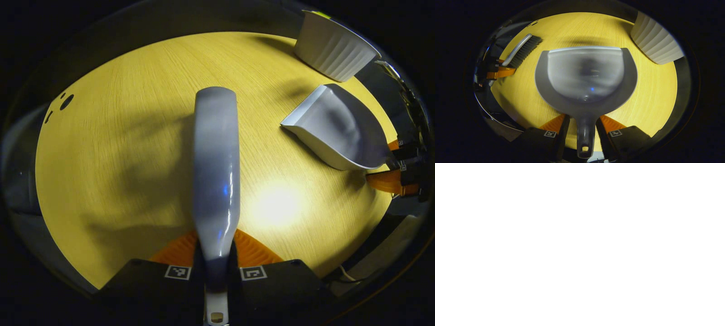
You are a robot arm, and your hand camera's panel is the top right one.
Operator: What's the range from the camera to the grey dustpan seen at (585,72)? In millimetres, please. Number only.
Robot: 151
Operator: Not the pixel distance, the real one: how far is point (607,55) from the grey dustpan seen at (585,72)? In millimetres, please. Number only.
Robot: 69
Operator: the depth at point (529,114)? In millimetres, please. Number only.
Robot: 158
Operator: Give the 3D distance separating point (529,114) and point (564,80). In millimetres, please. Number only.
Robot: 162
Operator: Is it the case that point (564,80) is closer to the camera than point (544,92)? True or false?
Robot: false
